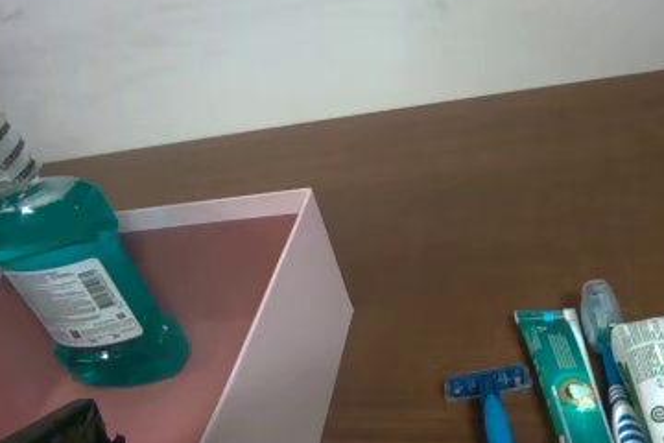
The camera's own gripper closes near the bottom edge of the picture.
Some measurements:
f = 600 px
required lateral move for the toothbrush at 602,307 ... right
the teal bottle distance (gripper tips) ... 26 centimeters
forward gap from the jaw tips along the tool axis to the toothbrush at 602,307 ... 19 centimeters
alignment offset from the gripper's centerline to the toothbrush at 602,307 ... 11 centimeters right, 10 centimeters down
